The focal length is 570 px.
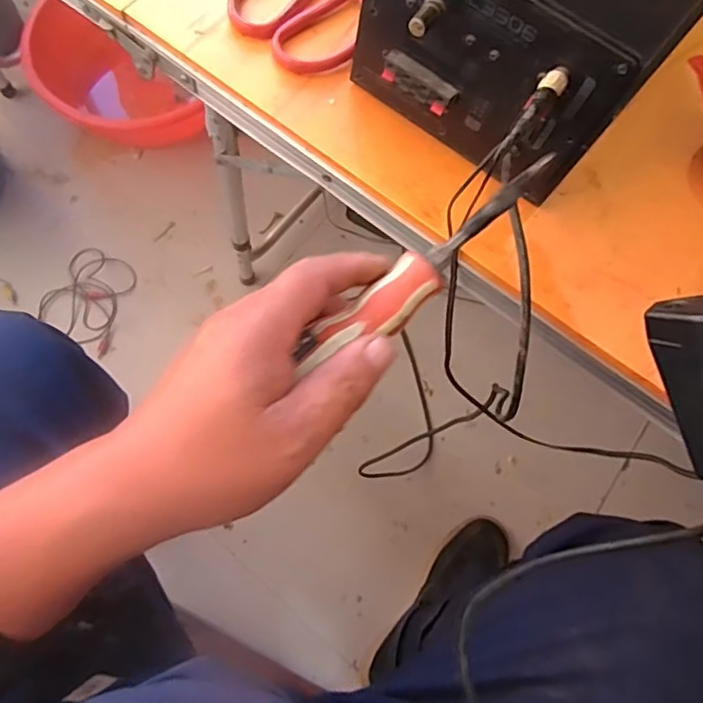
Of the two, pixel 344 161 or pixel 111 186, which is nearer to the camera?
pixel 344 161

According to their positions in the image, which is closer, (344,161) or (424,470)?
(344,161)

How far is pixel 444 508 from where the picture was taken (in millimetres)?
851

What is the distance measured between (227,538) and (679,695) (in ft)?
1.90

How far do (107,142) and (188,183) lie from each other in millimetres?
162

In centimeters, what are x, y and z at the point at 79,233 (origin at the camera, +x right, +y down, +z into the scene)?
(-45.2, -19.6, 89.8)

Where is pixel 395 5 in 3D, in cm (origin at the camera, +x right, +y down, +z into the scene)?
(2.6, -20.1, 31.2)

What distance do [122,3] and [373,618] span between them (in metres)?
0.77

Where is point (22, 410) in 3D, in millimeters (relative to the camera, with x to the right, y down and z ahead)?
(-233, 40, 394)

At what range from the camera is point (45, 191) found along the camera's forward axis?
90.4cm

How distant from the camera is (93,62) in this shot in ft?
3.24

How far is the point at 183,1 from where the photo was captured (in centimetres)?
40.1

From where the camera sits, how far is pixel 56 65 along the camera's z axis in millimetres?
898

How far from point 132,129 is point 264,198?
10.79 inches

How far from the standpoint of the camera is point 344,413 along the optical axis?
0.23 meters

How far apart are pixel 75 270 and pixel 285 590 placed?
0.59 m

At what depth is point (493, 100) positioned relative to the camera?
328mm

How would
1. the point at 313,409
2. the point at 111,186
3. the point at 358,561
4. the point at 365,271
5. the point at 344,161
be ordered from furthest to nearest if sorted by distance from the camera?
the point at 111,186 > the point at 358,561 > the point at 344,161 > the point at 365,271 > the point at 313,409

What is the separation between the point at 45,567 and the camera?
0.702 feet

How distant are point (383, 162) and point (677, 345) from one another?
0.757 feet

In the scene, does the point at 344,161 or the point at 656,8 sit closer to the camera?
the point at 656,8

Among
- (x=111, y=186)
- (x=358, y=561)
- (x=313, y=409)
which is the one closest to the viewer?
(x=313, y=409)

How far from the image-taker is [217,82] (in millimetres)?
394
